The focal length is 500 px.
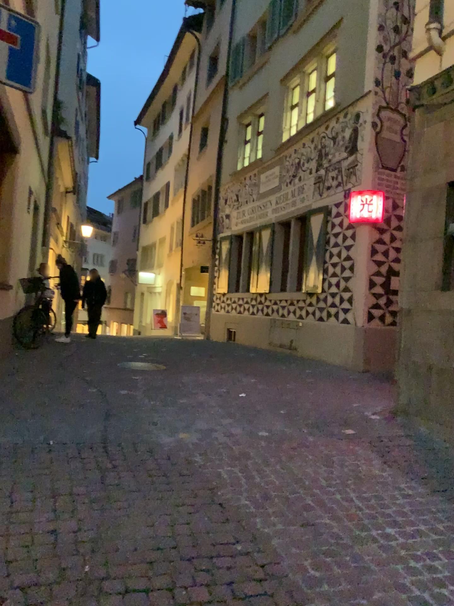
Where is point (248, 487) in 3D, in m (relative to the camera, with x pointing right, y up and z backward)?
(0.14, -1.24, -3.26)

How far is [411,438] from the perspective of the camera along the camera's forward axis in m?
4.69

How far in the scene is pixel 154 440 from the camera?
3928 millimetres

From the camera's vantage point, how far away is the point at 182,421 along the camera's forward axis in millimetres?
4566

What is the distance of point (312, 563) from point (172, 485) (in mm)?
1036

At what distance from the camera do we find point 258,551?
2.52 m

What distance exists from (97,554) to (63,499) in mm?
567

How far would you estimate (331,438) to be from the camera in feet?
14.8

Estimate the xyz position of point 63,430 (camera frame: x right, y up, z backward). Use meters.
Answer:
(-1.25, -1.04, -3.87)

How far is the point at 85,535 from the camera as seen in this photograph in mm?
2447

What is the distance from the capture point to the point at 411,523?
296 cm

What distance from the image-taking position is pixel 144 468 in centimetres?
335

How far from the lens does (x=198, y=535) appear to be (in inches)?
102

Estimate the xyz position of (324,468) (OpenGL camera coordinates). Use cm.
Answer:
(73, -128, -371)
